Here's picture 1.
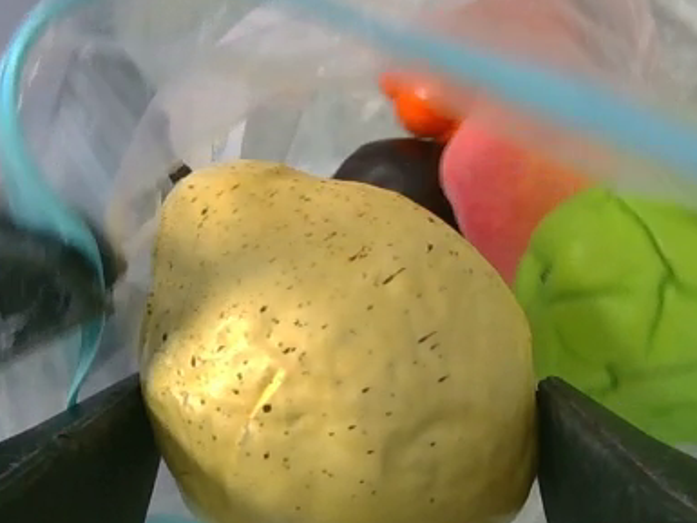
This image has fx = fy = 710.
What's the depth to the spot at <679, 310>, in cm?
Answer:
17.1
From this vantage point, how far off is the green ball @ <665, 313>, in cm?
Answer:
17.2
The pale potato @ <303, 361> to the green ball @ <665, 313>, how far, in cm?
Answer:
10.6
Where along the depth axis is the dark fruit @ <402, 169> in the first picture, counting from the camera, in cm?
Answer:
28.3
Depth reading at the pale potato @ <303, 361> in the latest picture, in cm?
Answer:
10.9
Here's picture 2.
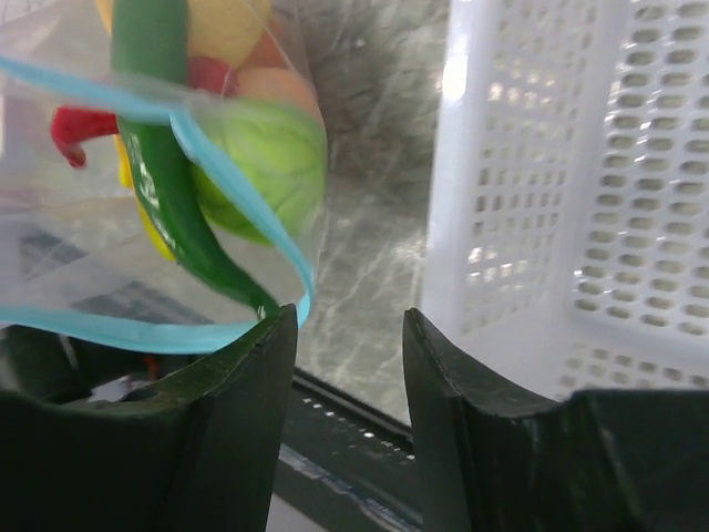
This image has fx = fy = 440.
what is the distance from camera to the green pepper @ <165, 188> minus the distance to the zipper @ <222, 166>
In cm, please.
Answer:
2.6
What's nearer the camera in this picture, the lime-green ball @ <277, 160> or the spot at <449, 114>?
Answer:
spot at <449, 114>
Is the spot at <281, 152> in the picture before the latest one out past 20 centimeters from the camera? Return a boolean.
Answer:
True
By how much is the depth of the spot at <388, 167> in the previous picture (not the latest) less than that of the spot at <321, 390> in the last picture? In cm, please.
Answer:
7.6
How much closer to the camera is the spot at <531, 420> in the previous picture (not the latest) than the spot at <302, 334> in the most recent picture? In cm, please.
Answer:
23.4
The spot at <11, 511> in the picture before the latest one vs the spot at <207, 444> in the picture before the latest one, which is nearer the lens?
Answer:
spot at <11, 511> in the picture before the latest one
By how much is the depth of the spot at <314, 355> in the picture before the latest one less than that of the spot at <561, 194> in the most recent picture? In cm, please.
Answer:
9.7
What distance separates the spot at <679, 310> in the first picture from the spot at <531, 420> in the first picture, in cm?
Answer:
6.6
